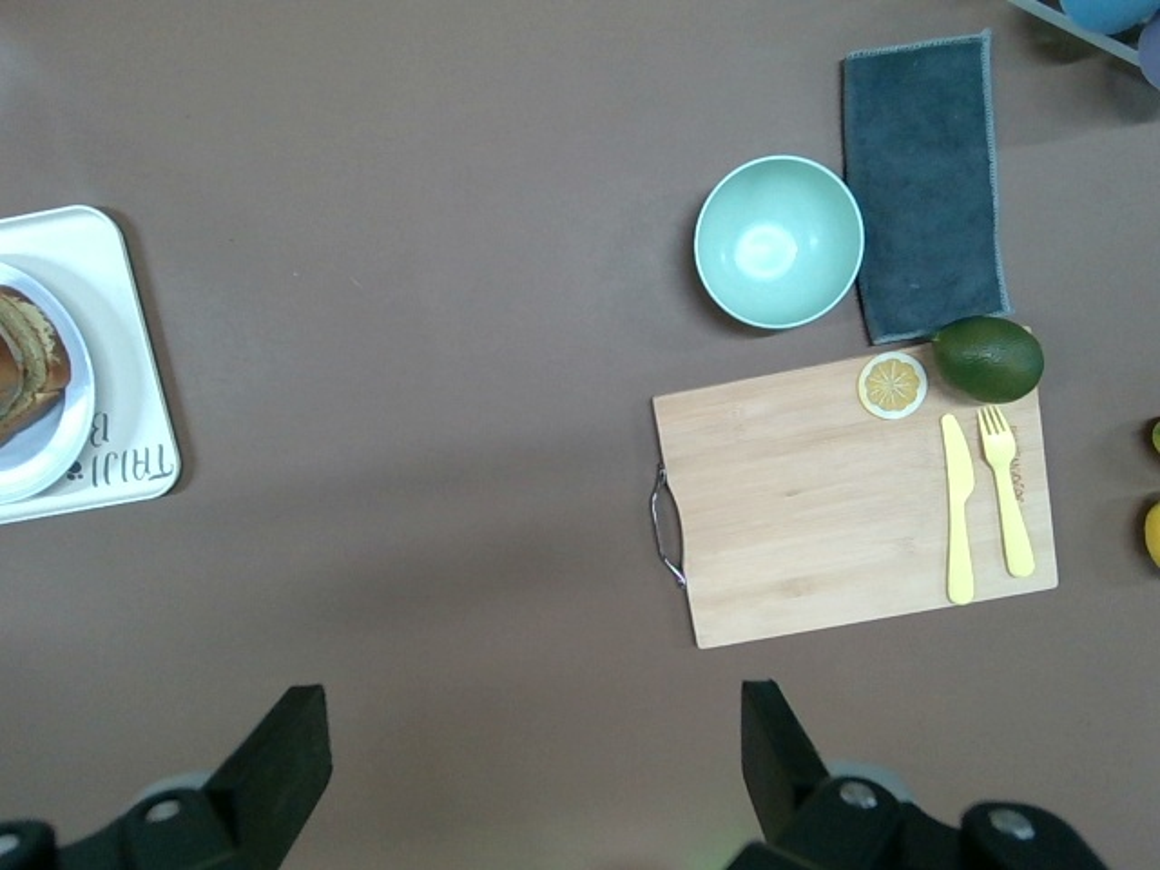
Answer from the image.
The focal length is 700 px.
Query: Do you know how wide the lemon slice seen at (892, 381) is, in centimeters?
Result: 5.8 centimeters, roughly.
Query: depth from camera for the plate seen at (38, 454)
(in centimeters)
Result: Depth: 64.6 centimeters.
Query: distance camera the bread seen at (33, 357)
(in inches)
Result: It's roughly 22.7 inches from the lens.
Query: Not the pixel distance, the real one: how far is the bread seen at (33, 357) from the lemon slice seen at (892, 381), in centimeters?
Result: Around 72.4 centimeters.
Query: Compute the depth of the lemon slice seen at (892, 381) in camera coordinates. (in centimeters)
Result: Around 60.2 centimeters.
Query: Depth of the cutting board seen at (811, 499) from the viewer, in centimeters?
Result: Looks like 62.1 centimeters.
